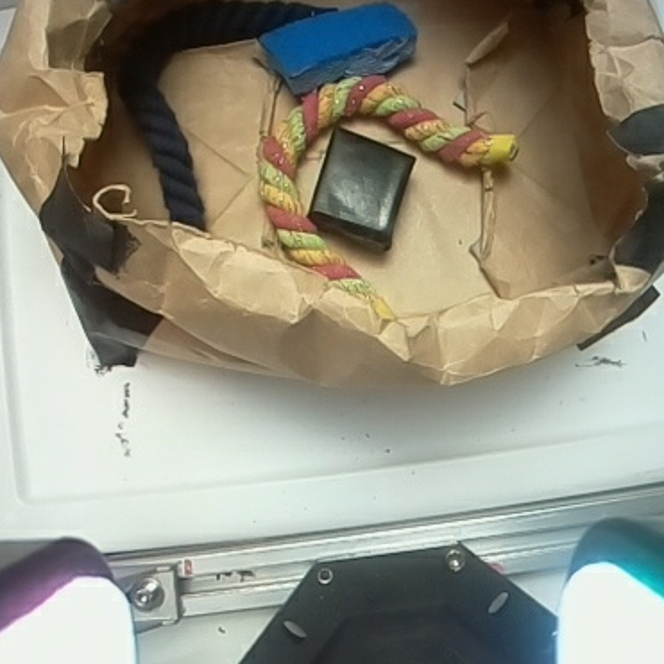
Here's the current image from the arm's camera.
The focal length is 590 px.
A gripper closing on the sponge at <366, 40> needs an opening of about 0.032 m.
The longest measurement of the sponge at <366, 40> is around 0.075 m.
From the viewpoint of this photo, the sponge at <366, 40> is 0.287 m away.
